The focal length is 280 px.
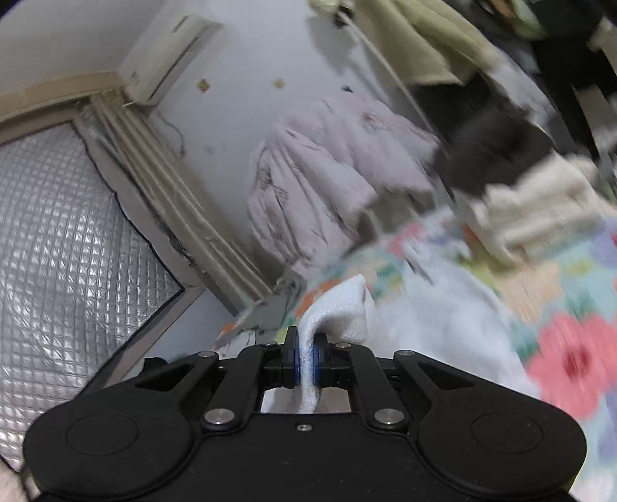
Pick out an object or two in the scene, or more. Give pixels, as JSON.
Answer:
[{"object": "white garment", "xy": [339, 309]}, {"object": "window cover", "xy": [69, 239]}]

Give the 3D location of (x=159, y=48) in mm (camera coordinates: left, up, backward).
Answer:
(903, 1396, -1247)

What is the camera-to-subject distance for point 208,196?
71.42 inches

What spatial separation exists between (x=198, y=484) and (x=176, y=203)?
1.726 metres

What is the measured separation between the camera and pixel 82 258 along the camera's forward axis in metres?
1.170

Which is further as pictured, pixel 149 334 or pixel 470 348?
pixel 149 334

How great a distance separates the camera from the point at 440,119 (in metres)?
0.966

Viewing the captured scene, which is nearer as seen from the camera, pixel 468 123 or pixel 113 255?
pixel 468 123

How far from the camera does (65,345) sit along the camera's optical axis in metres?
0.928

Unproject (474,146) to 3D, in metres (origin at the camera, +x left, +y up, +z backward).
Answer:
(-0.329, 0.235, -0.443)

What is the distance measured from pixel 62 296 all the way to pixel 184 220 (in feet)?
2.628

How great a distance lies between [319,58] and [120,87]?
1448 mm

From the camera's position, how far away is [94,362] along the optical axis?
3.304 feet

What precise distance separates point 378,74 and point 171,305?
1.655 m

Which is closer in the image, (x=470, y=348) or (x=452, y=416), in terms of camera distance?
(x=452, y=416)

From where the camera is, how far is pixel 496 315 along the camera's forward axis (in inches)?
14.85

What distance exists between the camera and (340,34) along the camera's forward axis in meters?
1.116

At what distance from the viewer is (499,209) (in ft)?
1.381
